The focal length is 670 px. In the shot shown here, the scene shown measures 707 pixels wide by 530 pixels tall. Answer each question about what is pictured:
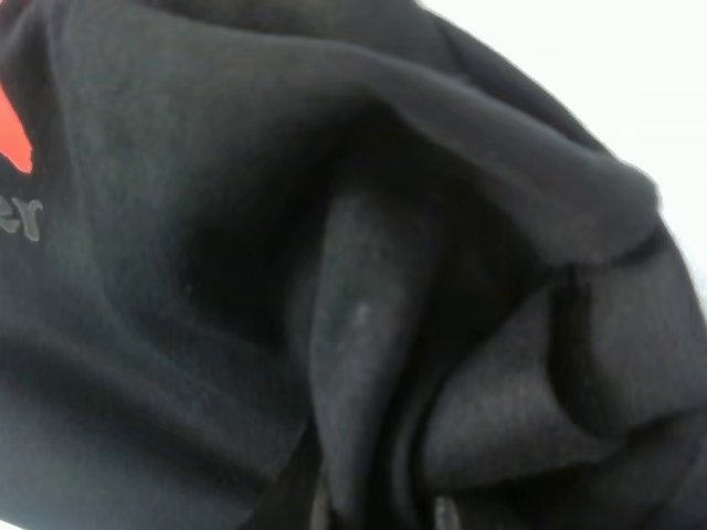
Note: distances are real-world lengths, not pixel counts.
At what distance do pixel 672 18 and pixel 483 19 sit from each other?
2.8 cm

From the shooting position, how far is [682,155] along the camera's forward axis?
0.104 m

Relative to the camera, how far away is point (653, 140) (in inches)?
4.13

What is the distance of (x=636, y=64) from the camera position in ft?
0.336

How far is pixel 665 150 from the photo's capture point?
0.344 feet

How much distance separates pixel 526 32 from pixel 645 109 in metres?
0.022

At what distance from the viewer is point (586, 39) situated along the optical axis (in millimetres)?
104

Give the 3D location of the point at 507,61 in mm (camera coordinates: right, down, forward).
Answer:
(25, -34, 111)

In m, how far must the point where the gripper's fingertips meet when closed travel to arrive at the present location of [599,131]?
0.064

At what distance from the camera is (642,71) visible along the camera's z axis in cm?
10.2

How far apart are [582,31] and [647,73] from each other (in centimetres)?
1.2

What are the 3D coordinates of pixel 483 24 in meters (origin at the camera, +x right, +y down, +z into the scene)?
(0.021, -0.039, 0.111)

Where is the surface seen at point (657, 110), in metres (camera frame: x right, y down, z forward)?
(0.046, -0.024, 0.103)

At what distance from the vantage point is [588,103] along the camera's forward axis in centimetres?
10.7

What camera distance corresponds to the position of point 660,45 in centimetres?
10.0

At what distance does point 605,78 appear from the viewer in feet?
0.344

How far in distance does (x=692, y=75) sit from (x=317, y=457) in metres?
0.078

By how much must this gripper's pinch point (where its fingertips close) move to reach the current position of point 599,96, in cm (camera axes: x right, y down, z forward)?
(3.6, -5.6, -1.4)
